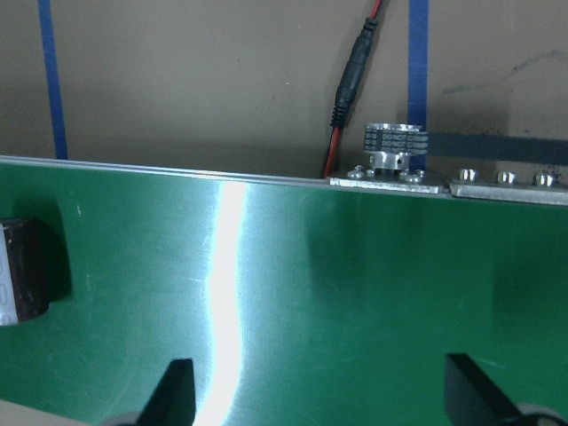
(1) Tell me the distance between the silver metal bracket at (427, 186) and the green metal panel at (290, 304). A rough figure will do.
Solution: 3 inches.
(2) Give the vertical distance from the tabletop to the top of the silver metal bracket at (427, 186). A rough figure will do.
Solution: 3 inches.
